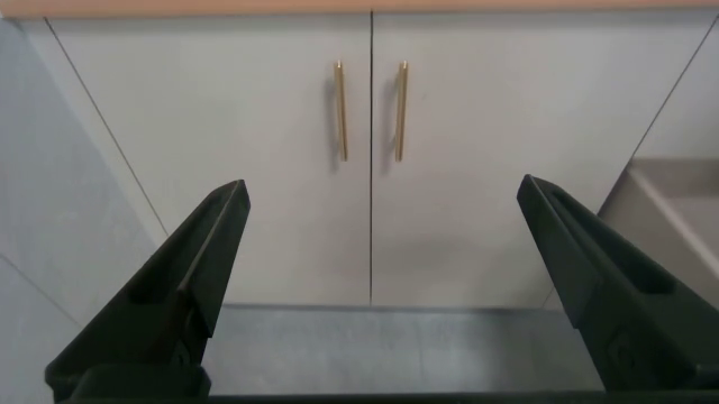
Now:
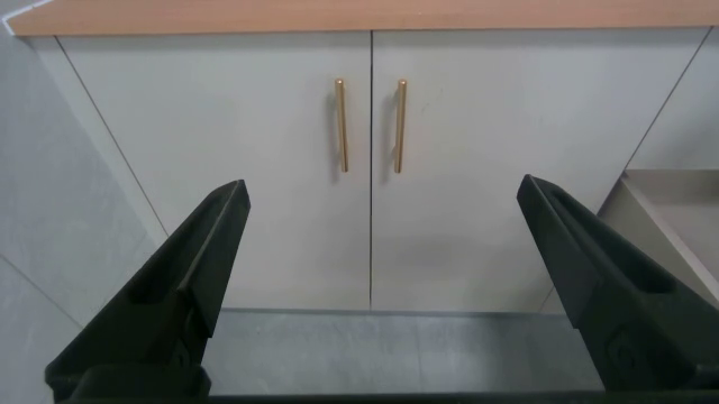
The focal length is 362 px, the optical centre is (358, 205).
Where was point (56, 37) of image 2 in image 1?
[46, 19]
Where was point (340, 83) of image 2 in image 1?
[339, 67]
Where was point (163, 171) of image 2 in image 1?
[158, 161]
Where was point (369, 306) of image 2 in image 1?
[368, 303]
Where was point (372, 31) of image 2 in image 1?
[372, 9]
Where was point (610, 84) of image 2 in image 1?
[617, 69]
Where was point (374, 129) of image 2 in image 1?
[374, 117]
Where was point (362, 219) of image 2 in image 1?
[362, 211]
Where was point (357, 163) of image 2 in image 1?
[357, 152]
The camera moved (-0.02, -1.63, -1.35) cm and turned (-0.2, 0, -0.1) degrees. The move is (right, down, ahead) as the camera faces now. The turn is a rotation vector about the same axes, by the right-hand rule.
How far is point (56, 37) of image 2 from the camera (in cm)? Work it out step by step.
Match in image 1: (46, 19)
Lens distortion: too large to triangulate
Estimated depth ≈ 45.3 cm
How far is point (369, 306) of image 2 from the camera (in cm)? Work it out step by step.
Match in image 1: (368, 303)
Lens distortion: small
With the camera's turn undone = (368, 303) rotated by (0.2, 0, 0.1) degrees = (368, 302)
Shift in y = 302 - 306 = -4 px, too small to triangulate
Estimated depth ≈ 87.2 cm
